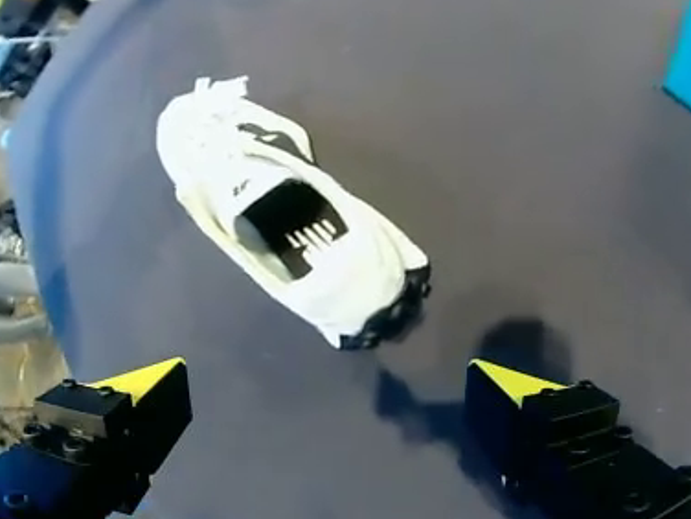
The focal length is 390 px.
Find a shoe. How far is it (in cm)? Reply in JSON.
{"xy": [313, 243], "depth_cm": 26.6}
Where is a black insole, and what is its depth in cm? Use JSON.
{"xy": [293, 207], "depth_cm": 27.8}
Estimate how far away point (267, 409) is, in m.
0.291
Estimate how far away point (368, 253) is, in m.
0.193
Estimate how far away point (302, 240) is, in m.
0.269
